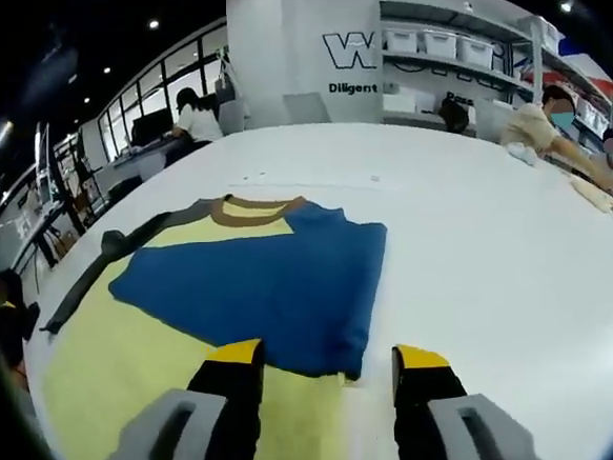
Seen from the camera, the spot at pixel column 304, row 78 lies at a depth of 2016 mm.
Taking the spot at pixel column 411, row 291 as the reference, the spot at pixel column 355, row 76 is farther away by 1743 mm.
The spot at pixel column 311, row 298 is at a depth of 155 mm.
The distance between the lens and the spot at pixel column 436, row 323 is 127 mm.
